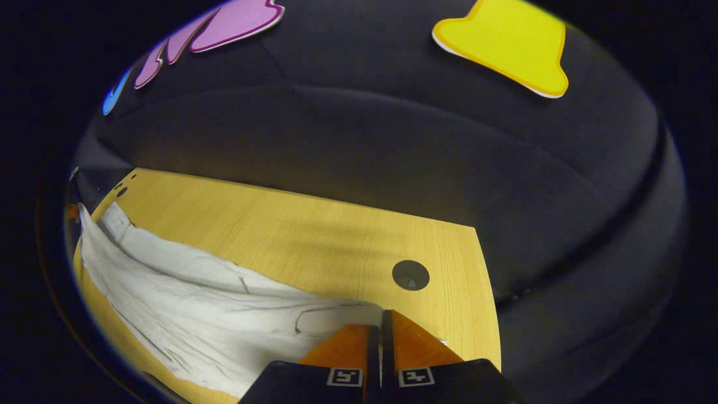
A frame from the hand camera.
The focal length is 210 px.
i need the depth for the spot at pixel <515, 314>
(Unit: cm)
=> about 30.9cm
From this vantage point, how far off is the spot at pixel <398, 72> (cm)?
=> about 16.9cm
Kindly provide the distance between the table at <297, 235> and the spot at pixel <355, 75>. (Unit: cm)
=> about 25.1cm
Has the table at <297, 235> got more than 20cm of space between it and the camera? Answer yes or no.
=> yes
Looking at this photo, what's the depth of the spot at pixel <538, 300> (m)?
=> about 0.291m
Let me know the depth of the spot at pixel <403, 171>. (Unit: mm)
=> about 279mm
